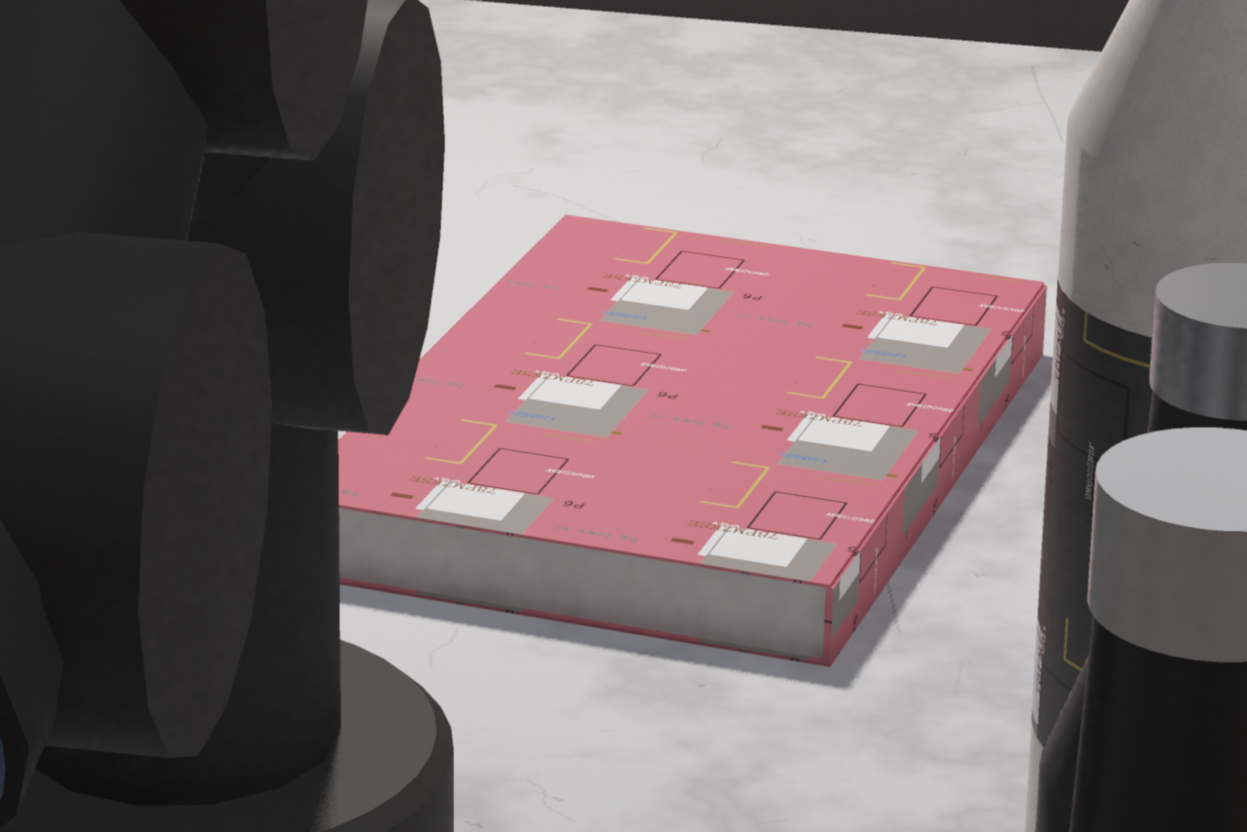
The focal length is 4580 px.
depth reading for the book seen at [687, 436]: 124.2 centimeters.
the spot at pixel [351, 162]-to-spot at pixel [956, 274] depth gap: 40.6 centimeters.
est. distance the spot at pixel [523, 591] to the book seen at [687, 436]: 7.8 centimeters.
